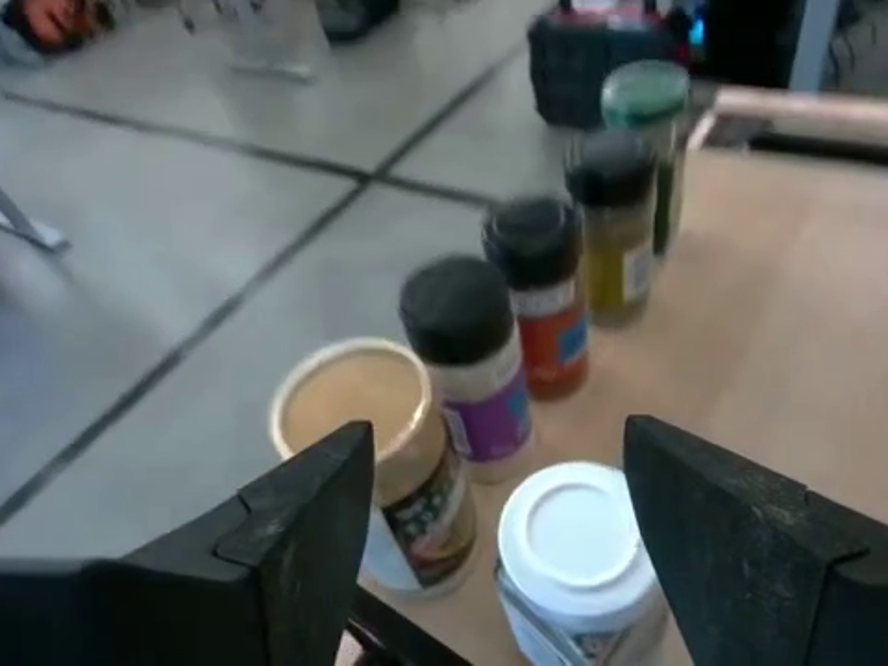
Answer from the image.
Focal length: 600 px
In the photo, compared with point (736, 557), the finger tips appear higher.
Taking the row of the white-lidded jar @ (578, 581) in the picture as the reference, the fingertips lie above it.
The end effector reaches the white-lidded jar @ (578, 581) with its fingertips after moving 0.025 m right, 0.057 m down and 0.028 m forward.
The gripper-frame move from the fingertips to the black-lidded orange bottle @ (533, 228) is 0.030 m right, 0.011 m up and 0.168 m forward.
